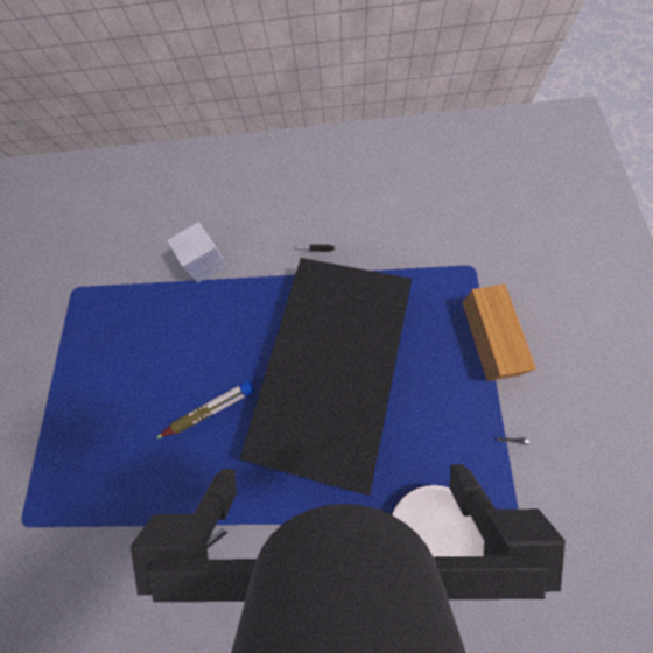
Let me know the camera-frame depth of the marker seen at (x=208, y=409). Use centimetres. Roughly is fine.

The depth is 38 cm.

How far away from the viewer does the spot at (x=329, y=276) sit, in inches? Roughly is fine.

It's about 16 in away.

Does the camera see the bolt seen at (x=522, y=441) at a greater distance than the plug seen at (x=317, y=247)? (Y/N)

N

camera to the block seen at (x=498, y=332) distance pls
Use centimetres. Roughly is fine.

Roughly 36 cm from the viewpoint.

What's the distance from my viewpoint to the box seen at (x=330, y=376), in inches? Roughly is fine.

14 in, roughly.

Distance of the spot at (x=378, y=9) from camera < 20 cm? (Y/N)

N

